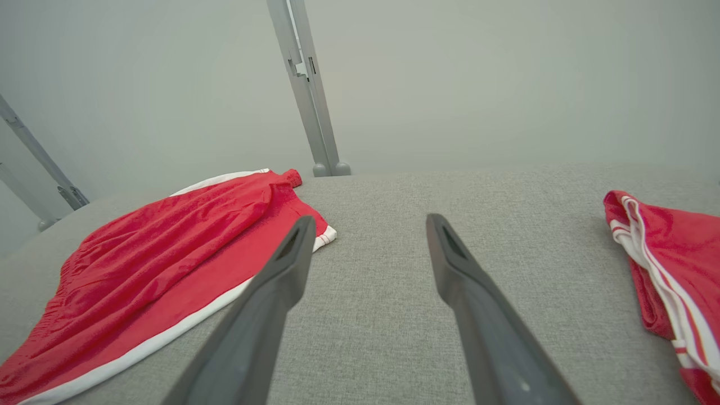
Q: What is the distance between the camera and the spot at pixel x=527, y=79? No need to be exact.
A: Close to 22in.
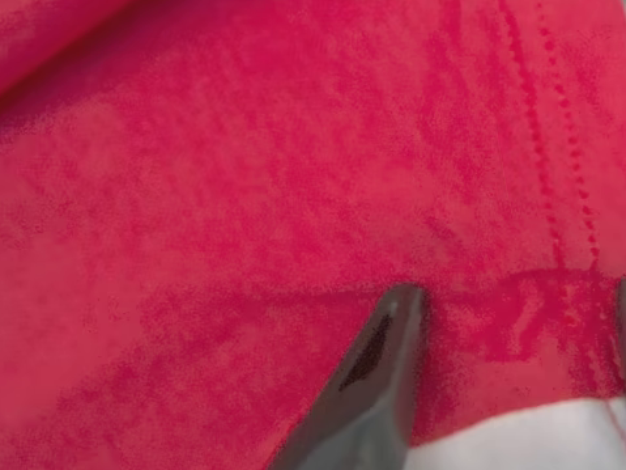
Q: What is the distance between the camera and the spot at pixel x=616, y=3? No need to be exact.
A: Close to 4in.
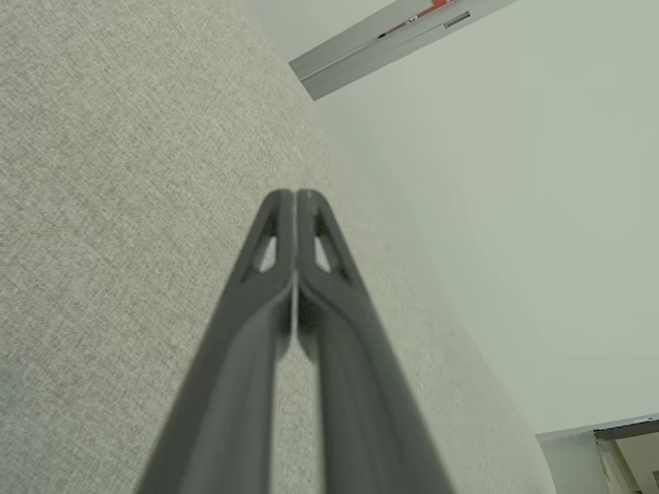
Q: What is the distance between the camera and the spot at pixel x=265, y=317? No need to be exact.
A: Close to 3in.
